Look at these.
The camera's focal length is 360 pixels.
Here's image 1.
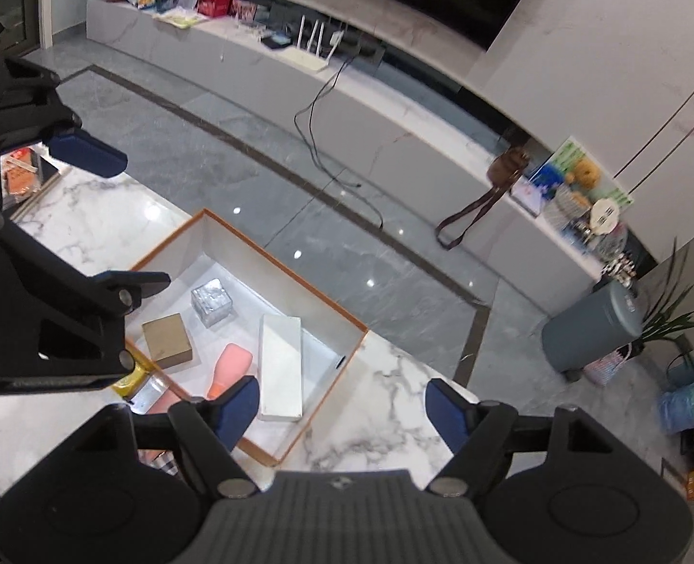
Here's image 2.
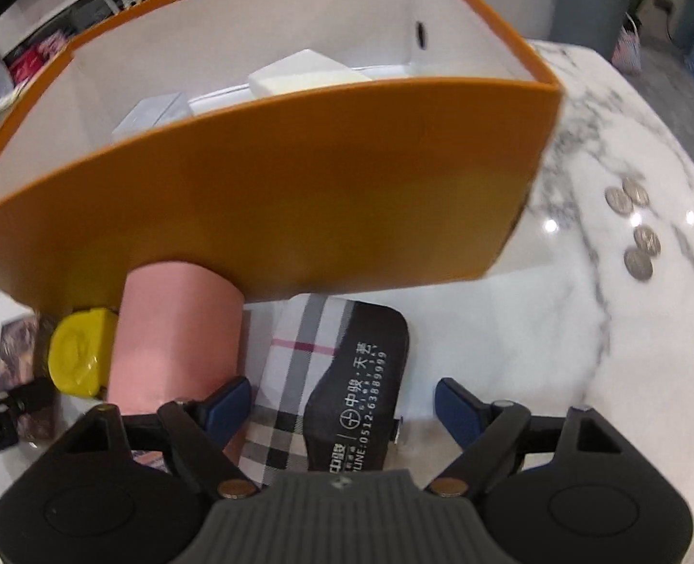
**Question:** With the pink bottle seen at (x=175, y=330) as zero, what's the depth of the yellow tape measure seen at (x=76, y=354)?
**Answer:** About 3.5 cm.

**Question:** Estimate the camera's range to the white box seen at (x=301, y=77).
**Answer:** About 21.9 cm.

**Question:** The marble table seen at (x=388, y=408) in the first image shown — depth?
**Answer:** About 54.9 cm.

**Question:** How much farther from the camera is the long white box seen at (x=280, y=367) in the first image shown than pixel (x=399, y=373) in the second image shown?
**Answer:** 35.9 cm.

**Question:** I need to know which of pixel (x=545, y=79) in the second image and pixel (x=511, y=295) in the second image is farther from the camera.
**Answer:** Pixel (x=511, y=295) in the second image.

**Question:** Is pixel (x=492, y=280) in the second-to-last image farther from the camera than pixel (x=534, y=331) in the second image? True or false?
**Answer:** True.

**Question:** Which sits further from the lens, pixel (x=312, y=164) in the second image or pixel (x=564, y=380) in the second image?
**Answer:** Pixel (x=564, y=380) in the second image.

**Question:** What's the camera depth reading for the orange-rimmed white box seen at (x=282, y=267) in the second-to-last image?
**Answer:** About 48.2 cm.

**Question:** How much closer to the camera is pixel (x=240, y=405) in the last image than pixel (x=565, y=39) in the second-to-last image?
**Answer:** 73.3 cm.

